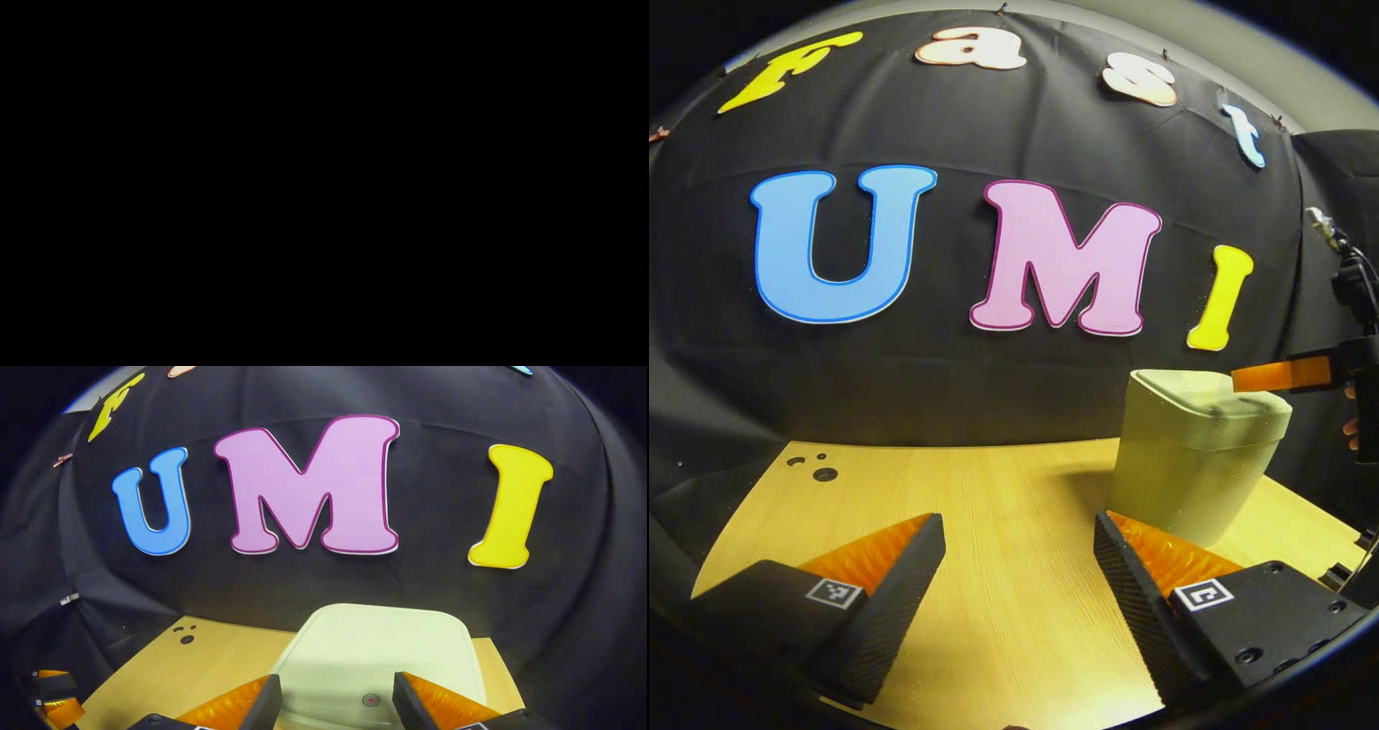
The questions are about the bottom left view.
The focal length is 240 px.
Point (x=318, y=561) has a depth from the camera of 47.3 cm.
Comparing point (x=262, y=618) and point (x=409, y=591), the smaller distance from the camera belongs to point (x=409, y=591).
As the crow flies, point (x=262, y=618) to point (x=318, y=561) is 30.5 cm.
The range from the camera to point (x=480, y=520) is 36.2 cm.
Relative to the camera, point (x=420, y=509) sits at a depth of 38.3 cm.
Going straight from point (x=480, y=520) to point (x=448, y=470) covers 12.3 cm.
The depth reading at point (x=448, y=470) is 34.1 cm.
